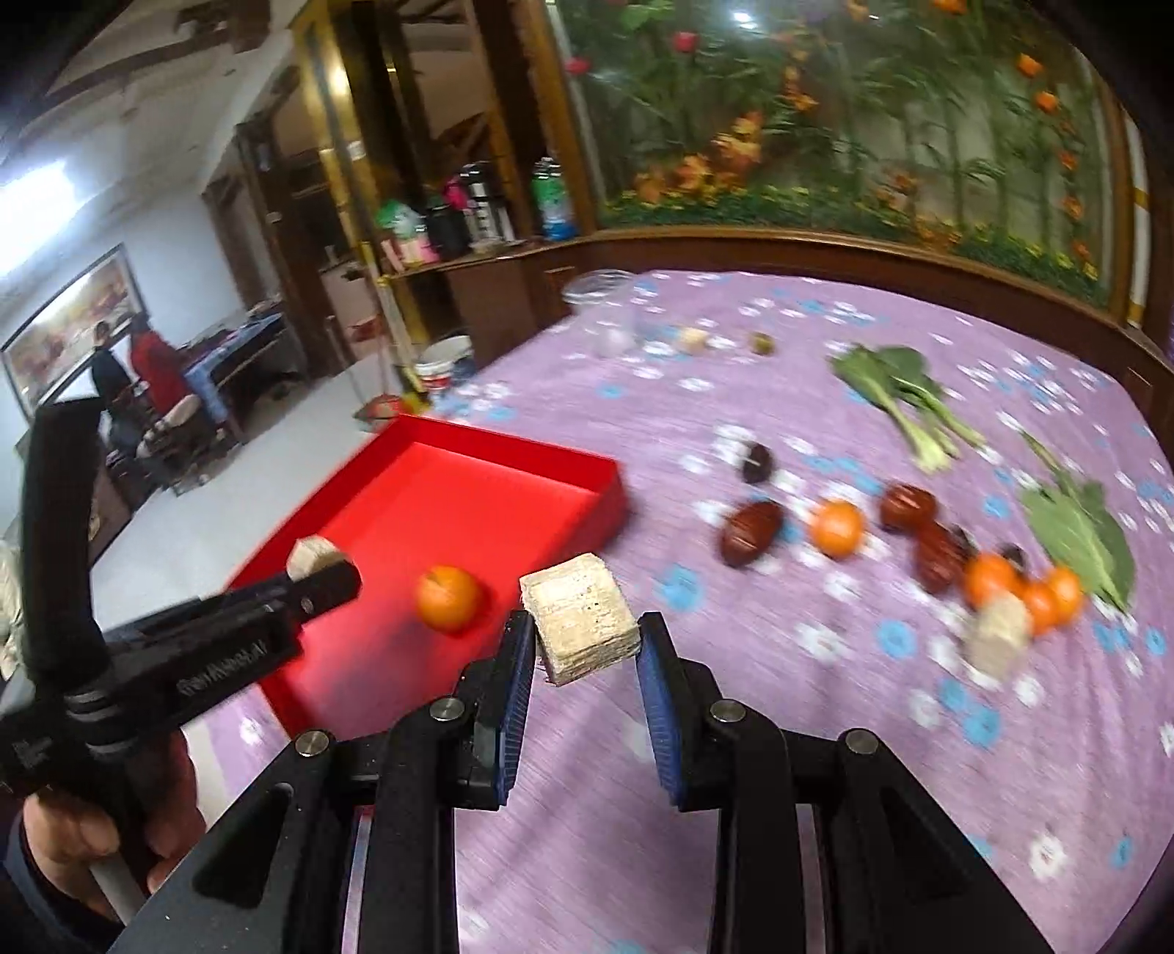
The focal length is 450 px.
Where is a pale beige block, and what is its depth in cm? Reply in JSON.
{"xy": [584, 621], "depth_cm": 10.6}
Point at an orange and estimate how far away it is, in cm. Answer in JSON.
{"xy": [450, 599], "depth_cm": 22.6}
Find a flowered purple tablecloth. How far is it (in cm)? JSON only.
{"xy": [905, 734], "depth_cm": 14.6}
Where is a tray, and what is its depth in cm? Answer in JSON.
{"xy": [610, 478], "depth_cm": 25.3}
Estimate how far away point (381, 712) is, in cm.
20.9
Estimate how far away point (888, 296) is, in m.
0.501
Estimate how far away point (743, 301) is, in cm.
54.2
